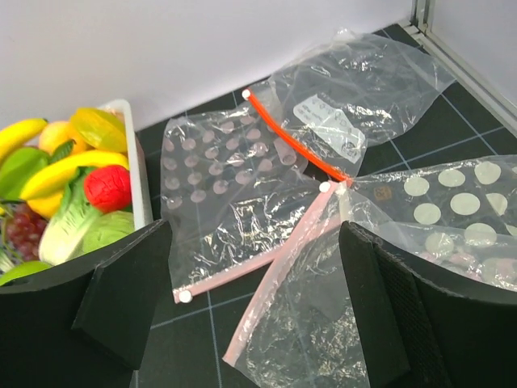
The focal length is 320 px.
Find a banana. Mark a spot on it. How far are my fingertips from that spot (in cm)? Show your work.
Where the fingertips would meet: pixel (253, 231), depth ~ 14.9 cm
Banana: pixel (14, 135), depth ~ 48.1 cm
Forward = object depth - fingertip depth = 48.1 - 14.9 = 33.2 cm
Right of the fingertips ~ -37.4 cm
Down from the fingertips ~ -10.7 cm
Straight-line distance = sqrt(forward**2 + right**2 + down**2) = sqrt(33.2**2 + (-37.4)**2 + (-10.7)**2) = 51.1 cm
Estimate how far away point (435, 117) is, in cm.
46.4
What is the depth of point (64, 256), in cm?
44.2
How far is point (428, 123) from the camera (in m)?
0.462
